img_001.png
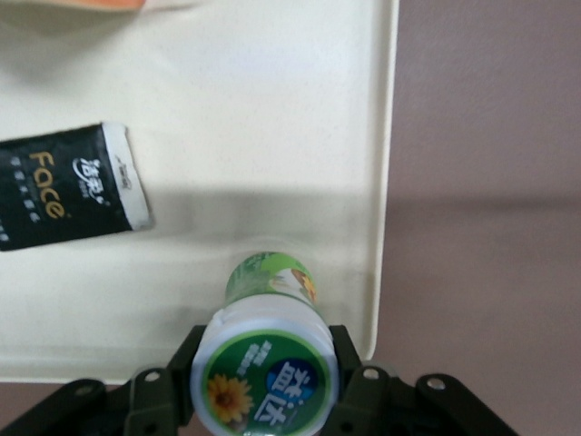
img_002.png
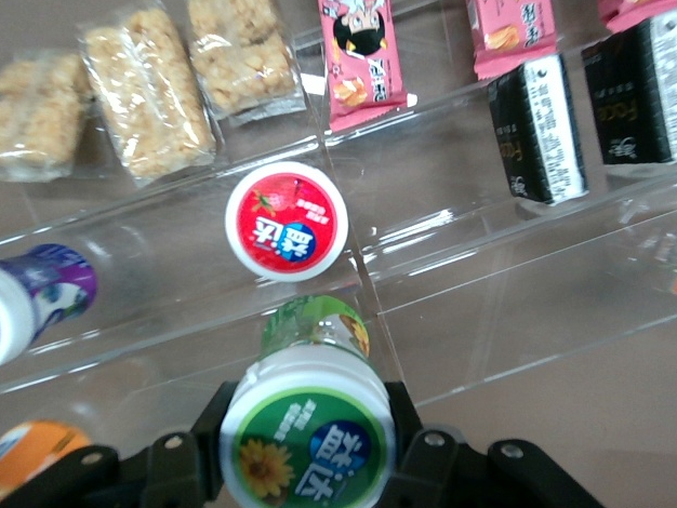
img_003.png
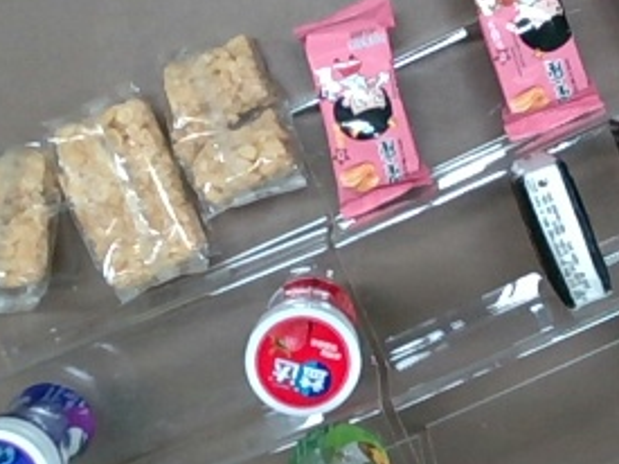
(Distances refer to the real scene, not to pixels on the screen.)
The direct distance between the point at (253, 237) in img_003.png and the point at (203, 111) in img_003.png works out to 0.092 m.
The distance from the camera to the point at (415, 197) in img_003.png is 0.527 m.
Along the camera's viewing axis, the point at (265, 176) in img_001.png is 0.190 m out.
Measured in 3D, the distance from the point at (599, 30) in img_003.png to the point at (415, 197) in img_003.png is 0.167 m.
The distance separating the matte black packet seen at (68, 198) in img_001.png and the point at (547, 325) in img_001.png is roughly 0.277 m.
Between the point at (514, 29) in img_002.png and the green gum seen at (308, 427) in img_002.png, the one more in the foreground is the green gum seen at (308, 427) in img_002.png.
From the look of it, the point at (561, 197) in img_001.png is 0.191 m from the camera.
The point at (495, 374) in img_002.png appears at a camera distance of 0.386 m.
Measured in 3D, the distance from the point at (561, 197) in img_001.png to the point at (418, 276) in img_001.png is 0.089 m.
